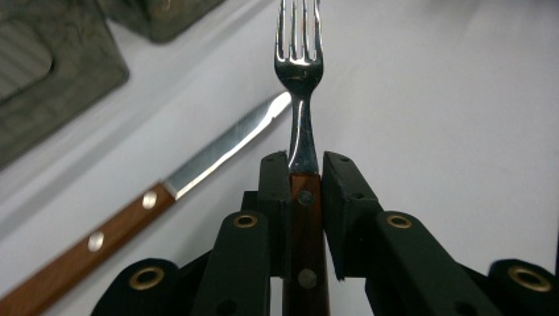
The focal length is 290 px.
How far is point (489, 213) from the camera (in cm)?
15.6
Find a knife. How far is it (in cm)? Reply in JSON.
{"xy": [45, 286], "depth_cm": 11.2}
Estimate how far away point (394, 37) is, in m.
0.226
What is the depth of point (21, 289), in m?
0.110
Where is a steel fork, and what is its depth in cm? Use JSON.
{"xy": [299, 67], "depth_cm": 10.9}
